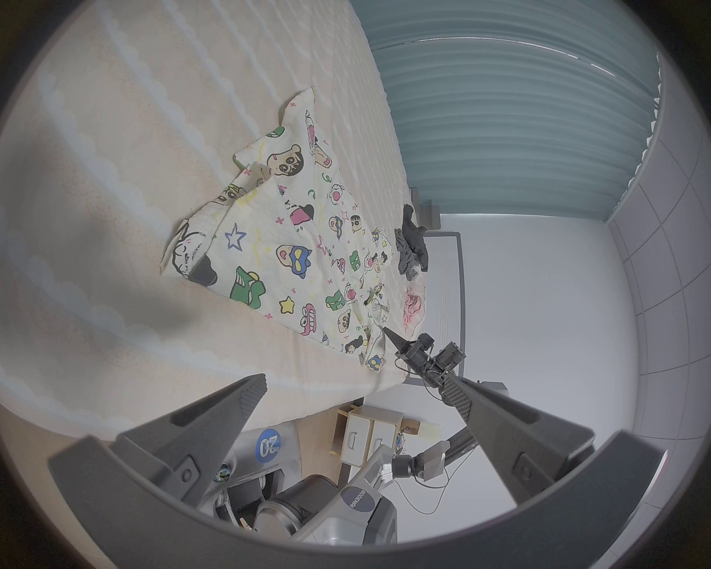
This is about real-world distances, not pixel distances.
### How far are pixel (x=392, y=291) and pixel (x=511, y=339) from each other?
I'd say 1338 millimetres.

### Which is closer to where the photo was taken from, pixel (x=367, y=419) or pixel (x=392, y=291)?
Should be pixel (x=392, y=291).

### Please compare pixel (x=350, y=341) and pixel (x=496, y=228) and say which is nearer to the camera.
Pixel (x=350, y=341) is closer to the camera.

### Depth estimate for pixel (x=318, y=365), please.
Around 307 millimetres.

### Can you tell if pixel (x=352, y=452) is closer to the camera than pixel (x=511, y=339)? True or false?
true

